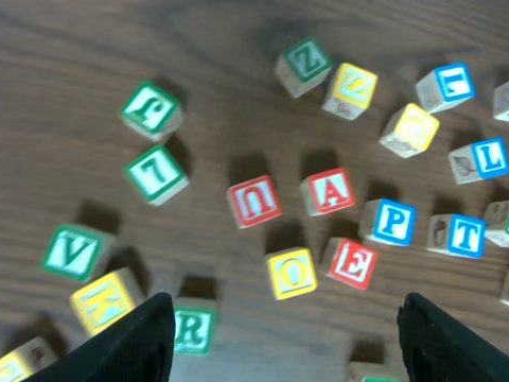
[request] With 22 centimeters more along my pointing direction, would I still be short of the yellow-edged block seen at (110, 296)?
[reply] No
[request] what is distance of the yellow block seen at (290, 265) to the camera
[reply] Roughly 24.2 centimeters.
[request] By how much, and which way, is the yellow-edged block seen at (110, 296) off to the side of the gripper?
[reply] Approximately 11.1 centimeters left.
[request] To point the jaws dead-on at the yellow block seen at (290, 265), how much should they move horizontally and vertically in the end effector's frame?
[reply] Move the gripper 0.4 centimeters right and 8.1 centimeters down.
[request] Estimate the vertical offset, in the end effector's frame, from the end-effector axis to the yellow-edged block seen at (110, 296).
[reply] The gripper should go 8.6 centimeters down.
